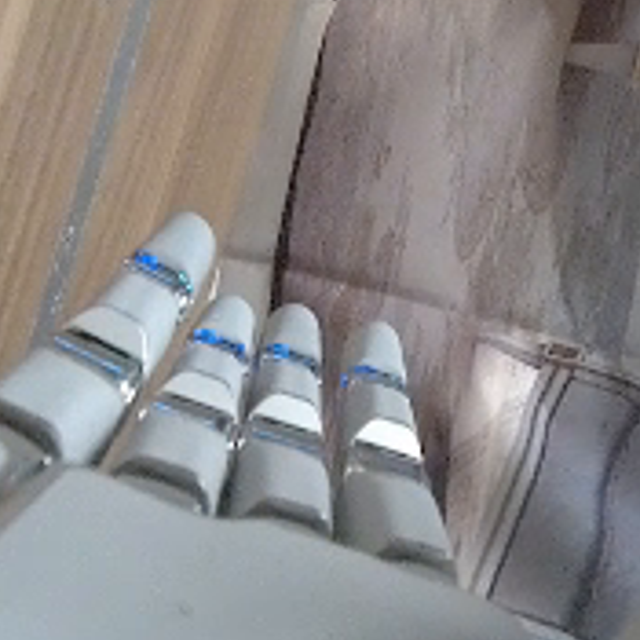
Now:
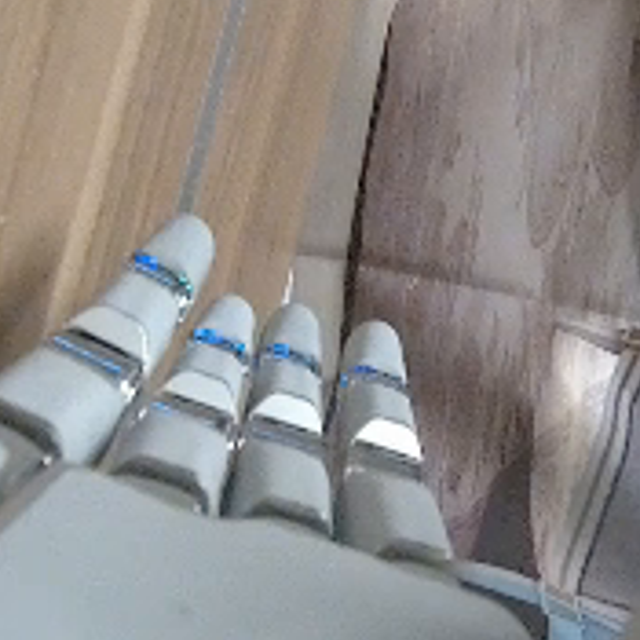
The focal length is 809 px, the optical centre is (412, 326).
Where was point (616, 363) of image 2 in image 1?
[535, 378]
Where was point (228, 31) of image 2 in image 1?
[130, 34]
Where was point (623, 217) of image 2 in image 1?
[547, 235]
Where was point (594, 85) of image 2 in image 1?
[523, 104]
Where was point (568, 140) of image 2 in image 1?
[496, 157]
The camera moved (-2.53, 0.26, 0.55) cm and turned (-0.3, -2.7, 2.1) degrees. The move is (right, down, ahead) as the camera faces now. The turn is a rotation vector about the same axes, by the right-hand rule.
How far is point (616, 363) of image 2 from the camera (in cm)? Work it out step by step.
Same point in image 1: (535, 378)
Lens distortion: small
With the camera's turn undone = (535, 378) rotated by (0.3, 2.7, -2.1) degrees = (576, 369)
Parallax in x = 576 - 616 = -40 px
Pixels from centre = 576 - 412 = 164 px
Depth = (focal length × move right - pixels from centre × move ahead) / parallax = (809 × (-2.53) - 164 × 0.55) / (-40) = (-2046.77 - 90.2) / (-40) = -2136.97 / (-40) = 53.4 cm
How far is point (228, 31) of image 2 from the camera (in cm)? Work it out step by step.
Same point in image 1: (130, 34)
Lens distortion: small, but non-square pixels can throw off triangulation
Depth by eye ≈ 29.0 cm
